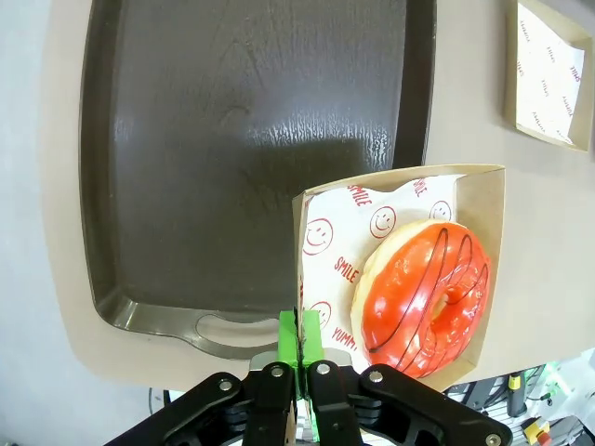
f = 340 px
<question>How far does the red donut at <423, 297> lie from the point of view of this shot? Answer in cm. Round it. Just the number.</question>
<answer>15</answer>
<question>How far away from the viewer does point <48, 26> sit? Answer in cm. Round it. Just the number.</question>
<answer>22</answer>
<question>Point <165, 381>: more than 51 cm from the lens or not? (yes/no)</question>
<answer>No</answer>
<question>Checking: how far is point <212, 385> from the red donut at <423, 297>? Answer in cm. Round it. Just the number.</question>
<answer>11</answer>
